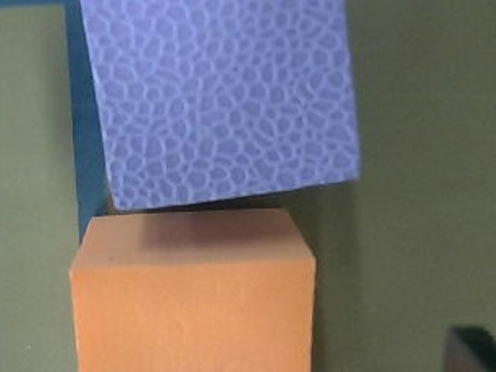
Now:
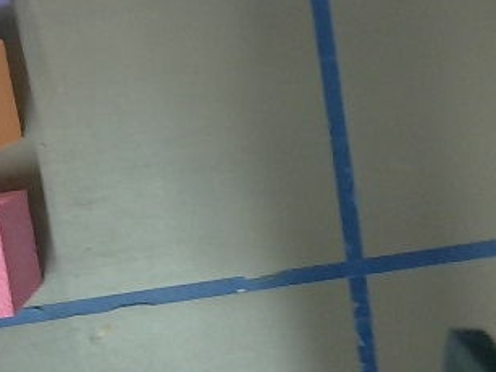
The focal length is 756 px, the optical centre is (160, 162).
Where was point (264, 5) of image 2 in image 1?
out of view
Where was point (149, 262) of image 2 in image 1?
out of view
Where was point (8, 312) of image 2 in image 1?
out of view
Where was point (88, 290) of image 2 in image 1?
out of view
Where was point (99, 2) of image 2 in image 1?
[479, 167]
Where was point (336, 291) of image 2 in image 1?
out of view
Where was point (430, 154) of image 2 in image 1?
out of view
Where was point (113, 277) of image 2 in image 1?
out of view
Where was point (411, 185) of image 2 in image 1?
out of view
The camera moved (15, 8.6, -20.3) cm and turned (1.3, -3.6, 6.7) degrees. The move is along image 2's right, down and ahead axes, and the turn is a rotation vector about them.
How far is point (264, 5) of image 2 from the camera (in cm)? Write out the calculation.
In image 1: out of view, so can't triangulate
Depth by eye: about 42.4 cm
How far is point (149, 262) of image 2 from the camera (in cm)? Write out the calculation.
In image 1: out of view, so can't triangulate
Depth by eye: about 45.3 cm
